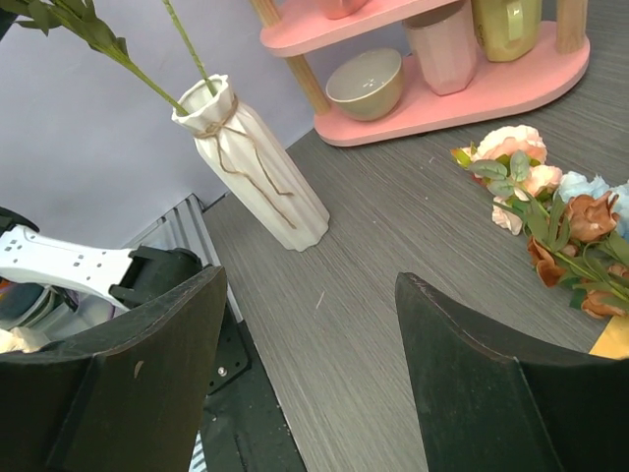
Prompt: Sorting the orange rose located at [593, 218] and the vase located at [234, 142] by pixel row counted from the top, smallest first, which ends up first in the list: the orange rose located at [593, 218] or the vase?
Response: the vase

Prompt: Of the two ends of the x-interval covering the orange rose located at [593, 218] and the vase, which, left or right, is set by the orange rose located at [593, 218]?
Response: right

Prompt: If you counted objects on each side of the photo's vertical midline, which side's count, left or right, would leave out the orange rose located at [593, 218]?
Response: left

